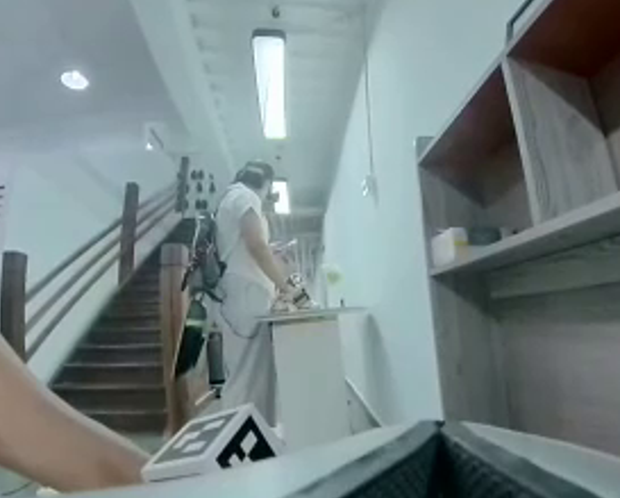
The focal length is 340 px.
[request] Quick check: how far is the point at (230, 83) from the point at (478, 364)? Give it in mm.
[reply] 2936 millimeters
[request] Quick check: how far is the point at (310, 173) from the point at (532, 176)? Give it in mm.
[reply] 4143 millimeters
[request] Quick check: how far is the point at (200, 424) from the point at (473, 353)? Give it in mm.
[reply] 464 millimeters
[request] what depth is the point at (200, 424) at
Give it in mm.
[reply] 250 millimeters
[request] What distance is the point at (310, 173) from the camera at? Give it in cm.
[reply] 432.2 centimeters
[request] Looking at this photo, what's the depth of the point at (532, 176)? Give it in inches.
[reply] 10.8 inches
